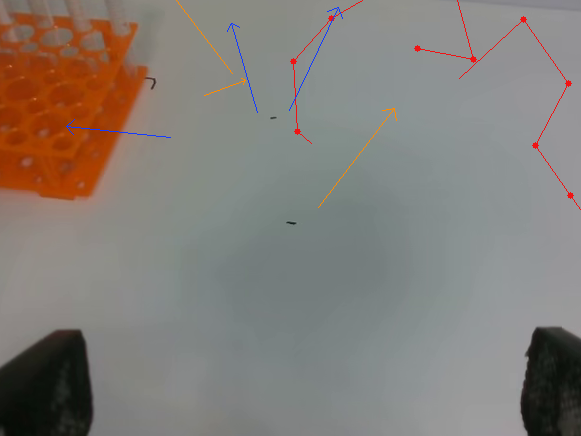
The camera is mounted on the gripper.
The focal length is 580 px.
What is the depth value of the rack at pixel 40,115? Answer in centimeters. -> Roughly 46.3 cm
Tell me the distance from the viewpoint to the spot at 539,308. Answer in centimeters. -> Roughly 42.4 cm
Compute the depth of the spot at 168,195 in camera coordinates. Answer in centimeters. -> Roughly 49.0 cm
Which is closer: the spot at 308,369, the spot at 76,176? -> The spot at 308,369
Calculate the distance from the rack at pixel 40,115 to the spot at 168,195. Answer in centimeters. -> Roughly 11.6 cm
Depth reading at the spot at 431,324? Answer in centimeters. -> Roughly 41.4 cm
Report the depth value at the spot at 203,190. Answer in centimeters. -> Roughly 49.3 cm
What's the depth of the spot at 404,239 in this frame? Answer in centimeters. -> Roughly 46.2 cm
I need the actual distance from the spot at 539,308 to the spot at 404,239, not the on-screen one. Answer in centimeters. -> Roughly 10.8 cm
